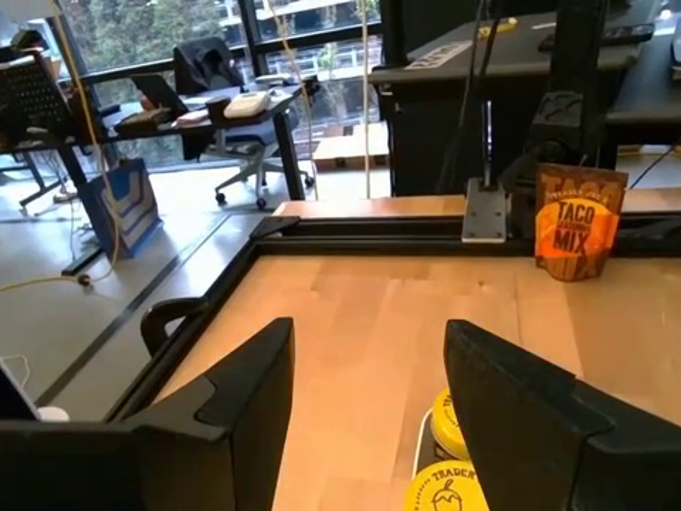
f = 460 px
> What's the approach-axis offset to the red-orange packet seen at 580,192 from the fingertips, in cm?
34.3 cm
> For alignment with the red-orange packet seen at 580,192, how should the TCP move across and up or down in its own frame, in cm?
Right by 24.7 cm, then down by 3.4 cm
